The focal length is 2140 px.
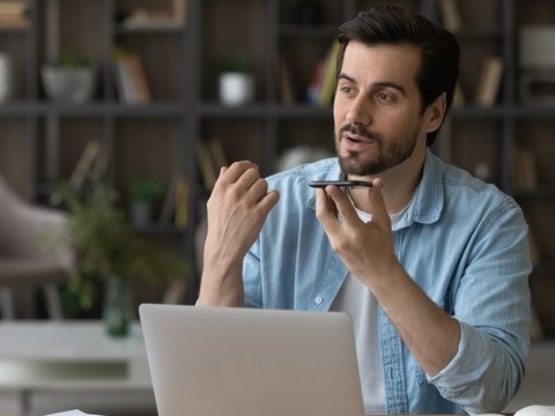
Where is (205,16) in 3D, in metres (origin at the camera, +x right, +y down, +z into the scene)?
(-0.36, -0.96, 10.80)

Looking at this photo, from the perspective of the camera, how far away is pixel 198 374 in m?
2.69

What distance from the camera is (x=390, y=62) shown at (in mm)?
3465

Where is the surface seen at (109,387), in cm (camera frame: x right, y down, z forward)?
(-61, 65, 774)

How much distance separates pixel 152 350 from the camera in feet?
8.86

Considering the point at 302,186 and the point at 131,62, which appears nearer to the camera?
the point at 302,186

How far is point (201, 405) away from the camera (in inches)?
107

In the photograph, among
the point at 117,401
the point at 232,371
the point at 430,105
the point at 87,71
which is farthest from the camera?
the point at 87,71

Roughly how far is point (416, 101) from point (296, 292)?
15.4 inches

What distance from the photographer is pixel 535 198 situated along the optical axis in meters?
11.1

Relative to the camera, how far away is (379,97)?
3468mm

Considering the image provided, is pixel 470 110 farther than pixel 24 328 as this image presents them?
Yes

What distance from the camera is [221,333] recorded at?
8.68ft

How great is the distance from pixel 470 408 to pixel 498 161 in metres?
7.90

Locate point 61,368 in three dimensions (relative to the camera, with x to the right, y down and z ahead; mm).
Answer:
(-798, 592, 7935)

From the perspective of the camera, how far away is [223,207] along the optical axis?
3.35 meters

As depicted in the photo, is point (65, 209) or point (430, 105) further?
point (65, 209)

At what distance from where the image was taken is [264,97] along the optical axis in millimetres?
10970

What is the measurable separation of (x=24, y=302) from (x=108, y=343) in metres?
2.79

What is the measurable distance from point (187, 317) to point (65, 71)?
776 centimetres

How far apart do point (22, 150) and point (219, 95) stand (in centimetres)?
103

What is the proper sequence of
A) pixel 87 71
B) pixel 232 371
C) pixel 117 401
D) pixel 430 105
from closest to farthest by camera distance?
1. pixel 232 371
2. pixel 430 105
3. pixel 117 401
4. pixel 87 71

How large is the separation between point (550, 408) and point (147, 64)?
8.25 m
